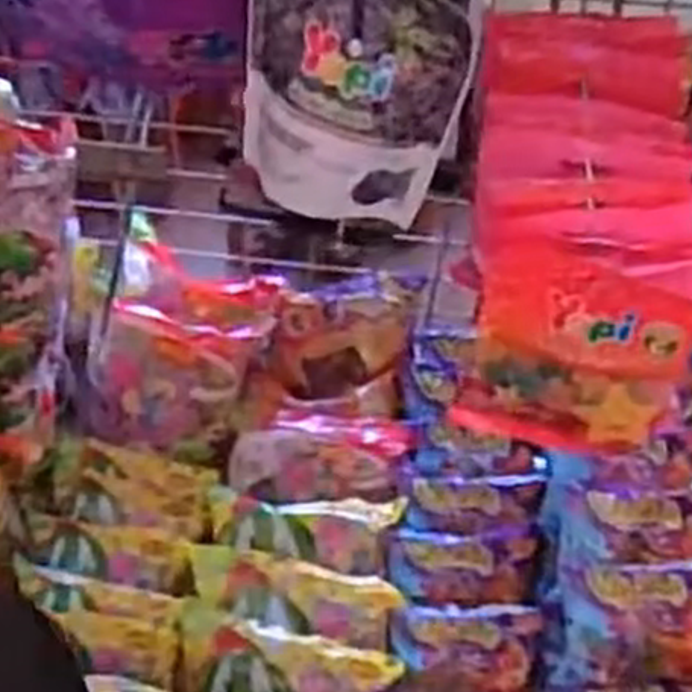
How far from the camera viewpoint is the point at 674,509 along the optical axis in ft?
2.710

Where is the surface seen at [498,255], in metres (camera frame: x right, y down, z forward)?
(0.079, -0.048, 0.618)

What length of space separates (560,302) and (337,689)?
1.060ft

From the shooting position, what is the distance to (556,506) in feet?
2.743

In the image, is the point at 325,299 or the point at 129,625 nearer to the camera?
the point at 129,625

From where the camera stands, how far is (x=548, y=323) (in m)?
0.602

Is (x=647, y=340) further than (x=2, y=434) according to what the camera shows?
No

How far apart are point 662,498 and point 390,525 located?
0.188 meters

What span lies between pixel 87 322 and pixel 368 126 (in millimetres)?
438

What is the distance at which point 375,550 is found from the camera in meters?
0.851

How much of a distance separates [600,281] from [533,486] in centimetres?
32.6

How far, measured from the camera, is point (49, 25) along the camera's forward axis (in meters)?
0.563

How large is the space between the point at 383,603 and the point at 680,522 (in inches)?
8.22

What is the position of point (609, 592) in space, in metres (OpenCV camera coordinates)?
(0.169, 0.158, 0.785)

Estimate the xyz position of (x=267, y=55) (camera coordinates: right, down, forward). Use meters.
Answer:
(-0.035, -0.131, 0.519)

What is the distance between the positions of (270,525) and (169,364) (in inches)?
5.55

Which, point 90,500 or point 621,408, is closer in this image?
point 621,408

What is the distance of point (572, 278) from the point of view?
588mm

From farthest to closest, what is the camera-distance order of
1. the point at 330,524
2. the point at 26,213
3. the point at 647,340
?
1. the point at 330,524
2. the point at 26,213
3. the point at 647,340

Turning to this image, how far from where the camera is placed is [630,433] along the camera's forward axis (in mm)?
642

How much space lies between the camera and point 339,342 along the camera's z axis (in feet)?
3.073

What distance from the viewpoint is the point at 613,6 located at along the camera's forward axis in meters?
0.670

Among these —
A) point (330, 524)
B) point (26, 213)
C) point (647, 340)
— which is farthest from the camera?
point (330, 524)
